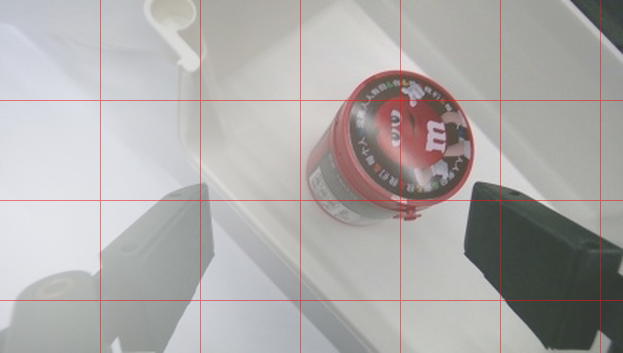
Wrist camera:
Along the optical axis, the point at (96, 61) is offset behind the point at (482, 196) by 0.102 m.
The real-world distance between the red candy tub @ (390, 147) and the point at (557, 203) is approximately 0.197 m.
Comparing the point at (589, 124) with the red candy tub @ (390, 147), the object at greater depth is the point at (589, 124).
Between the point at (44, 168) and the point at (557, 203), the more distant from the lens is the point at (557, 203).
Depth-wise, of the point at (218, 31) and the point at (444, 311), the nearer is the point at (218, 31).
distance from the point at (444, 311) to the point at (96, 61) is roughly 0.267 m
